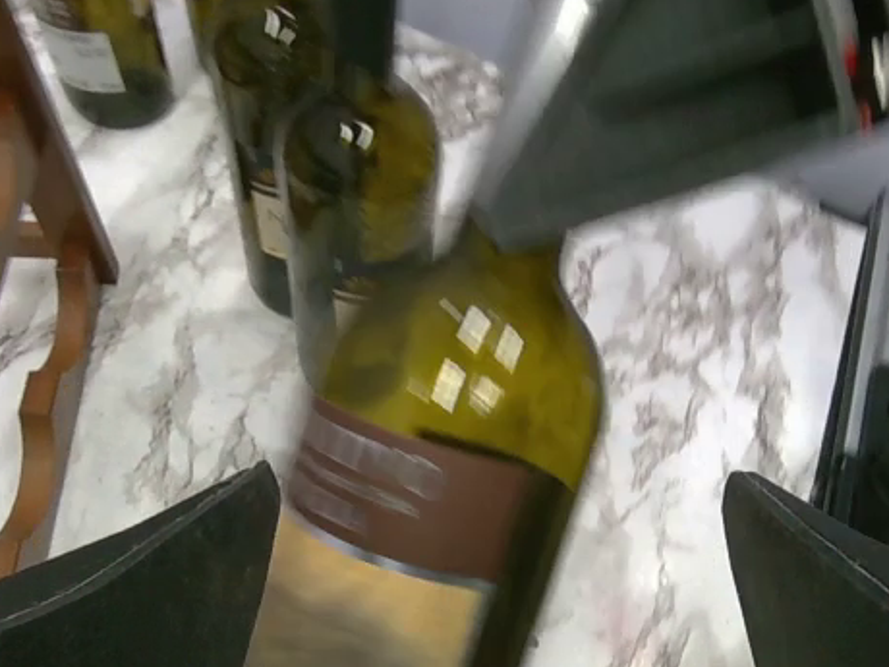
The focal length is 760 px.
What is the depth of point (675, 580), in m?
0.47
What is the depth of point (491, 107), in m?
0.65
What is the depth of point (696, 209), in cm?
63.7
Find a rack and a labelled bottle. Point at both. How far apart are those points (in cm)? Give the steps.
Rack: at (28, 163), depth ≈ 37.5 cm
Labelled bottle: at (358, 144), depth ≈ 31.8 cm
Offset across the image ≈ 17.9 cm
Depth offset = 37.5 - 31.8 = 5.7 cm
Straight-line distance = sqrt(offset across the image^2 + depth offset^2) = sqrt(17.9^2 + 5.7^2) = 18.8 cm
